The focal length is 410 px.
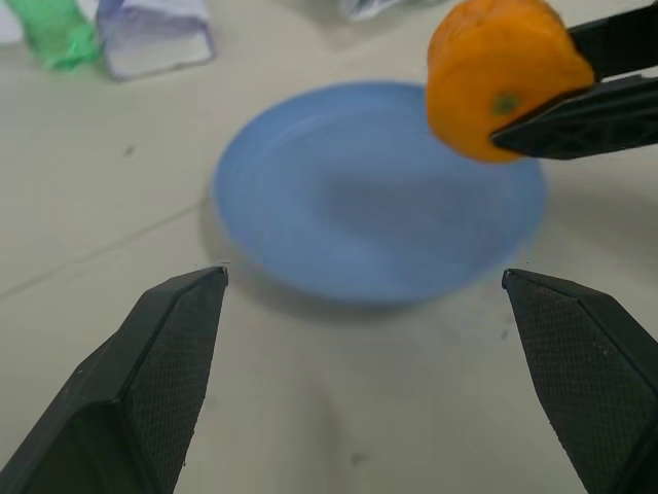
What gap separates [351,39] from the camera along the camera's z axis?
43.6 cm

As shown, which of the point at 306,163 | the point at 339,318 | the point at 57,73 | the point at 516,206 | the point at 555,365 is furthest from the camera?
the point at 57,73

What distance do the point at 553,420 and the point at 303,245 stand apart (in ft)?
0.531

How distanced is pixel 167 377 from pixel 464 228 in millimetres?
197

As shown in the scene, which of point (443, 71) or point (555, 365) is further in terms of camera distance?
point (443, 71)

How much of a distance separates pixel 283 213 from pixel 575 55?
0.533ft

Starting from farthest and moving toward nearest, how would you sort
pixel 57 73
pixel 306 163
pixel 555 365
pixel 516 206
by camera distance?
pixel 57 73 → pixel 306 163 → pixel 516 206 → pixel 555 365

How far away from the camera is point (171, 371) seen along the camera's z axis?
7.0cm

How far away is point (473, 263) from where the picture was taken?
215 millimetres

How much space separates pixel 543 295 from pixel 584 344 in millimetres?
16

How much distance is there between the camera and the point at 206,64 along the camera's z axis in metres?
0.432

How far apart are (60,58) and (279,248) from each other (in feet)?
1.327

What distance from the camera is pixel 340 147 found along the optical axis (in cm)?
29.4

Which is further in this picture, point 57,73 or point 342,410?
point 57,73

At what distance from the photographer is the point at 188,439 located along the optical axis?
0.074 metres

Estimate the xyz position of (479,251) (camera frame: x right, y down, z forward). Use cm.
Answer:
(8.0, 0.2, 22.0)

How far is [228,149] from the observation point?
0.277m

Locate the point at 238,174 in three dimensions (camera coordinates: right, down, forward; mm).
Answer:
(-61, -49, 268)

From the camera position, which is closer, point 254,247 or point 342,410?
point 342,410

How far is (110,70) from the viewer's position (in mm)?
421

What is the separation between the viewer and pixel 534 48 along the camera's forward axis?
150 millimetres

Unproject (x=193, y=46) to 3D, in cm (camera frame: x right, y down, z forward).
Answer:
(-14.4, -21.1, 42.1)

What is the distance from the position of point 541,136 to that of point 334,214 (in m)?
0.120
